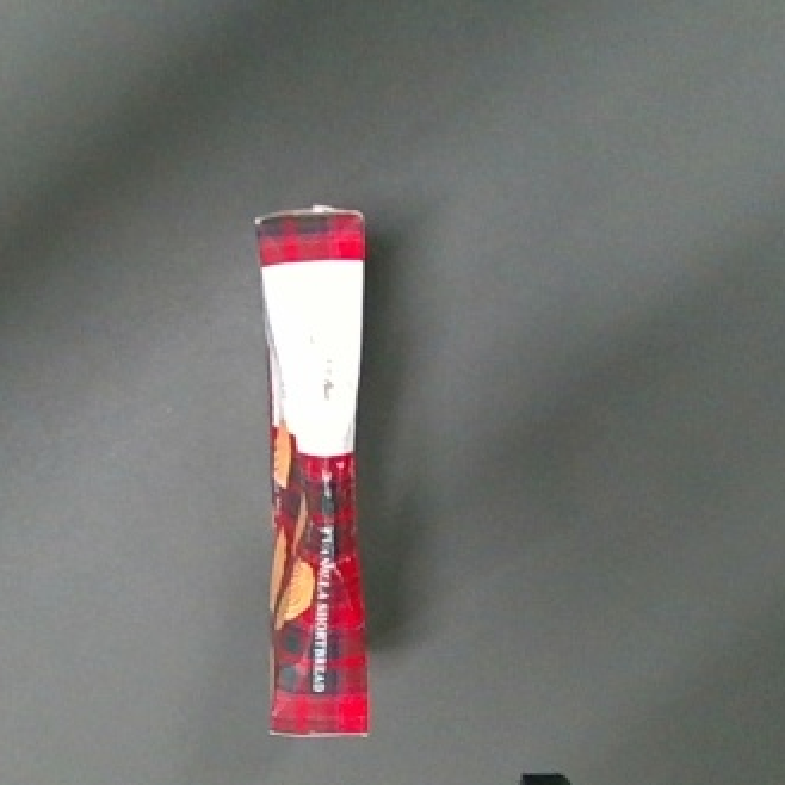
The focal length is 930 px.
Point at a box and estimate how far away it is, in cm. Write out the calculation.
Pixel: (318, 478)
Endpoints: (311, 208), (314, 736)
Size in the image = sqrt((314 - 311)^2 + (736 - 208)^2) = 528 px
True size: about 20.9 cm
Depth = focal length * true size / size in the image = 930 * 20.9 / 528 = 36.8 cm
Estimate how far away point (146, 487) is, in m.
0.468
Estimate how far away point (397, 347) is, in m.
0.451
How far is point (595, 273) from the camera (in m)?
0.442
